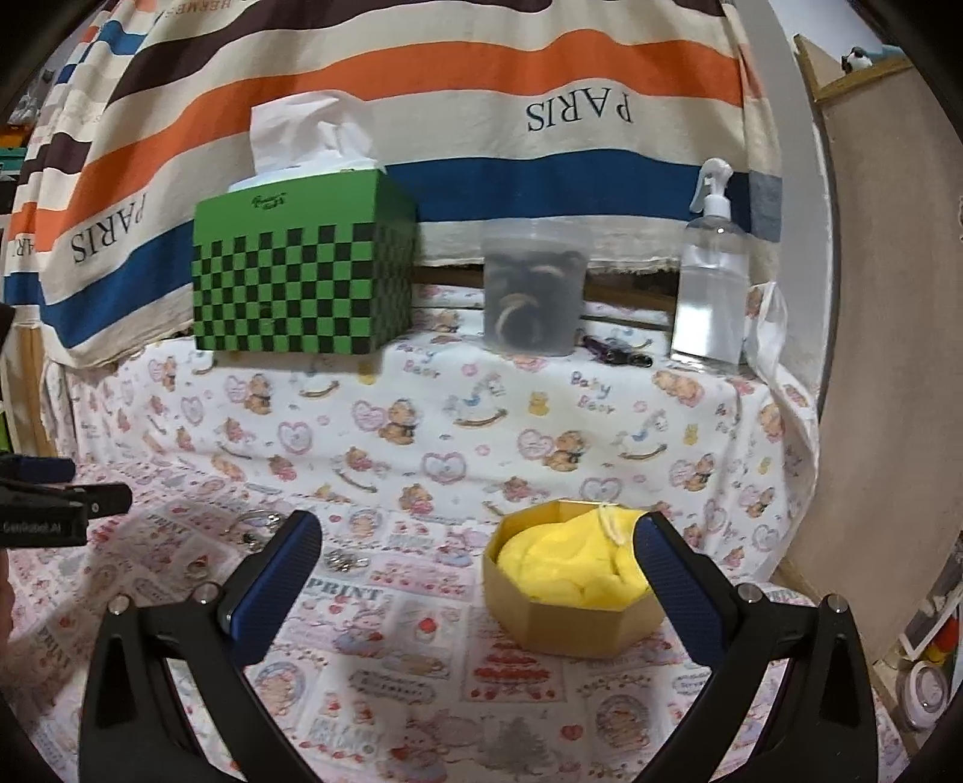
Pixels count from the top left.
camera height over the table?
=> It's 18.4cm up.
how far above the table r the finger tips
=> I'd estimate 11.1cm.
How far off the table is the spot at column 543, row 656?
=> It's 0.0cm up.
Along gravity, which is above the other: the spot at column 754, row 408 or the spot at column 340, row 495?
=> It's the spot at column 754, row 408.
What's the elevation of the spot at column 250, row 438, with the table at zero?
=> It's 5.3cm up.
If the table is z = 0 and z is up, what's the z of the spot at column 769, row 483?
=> Its height is 4.9cm.
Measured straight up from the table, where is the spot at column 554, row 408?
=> Its height is 10.6cm.
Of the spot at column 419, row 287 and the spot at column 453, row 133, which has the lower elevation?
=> The spot at column 419, row 287 is lower.
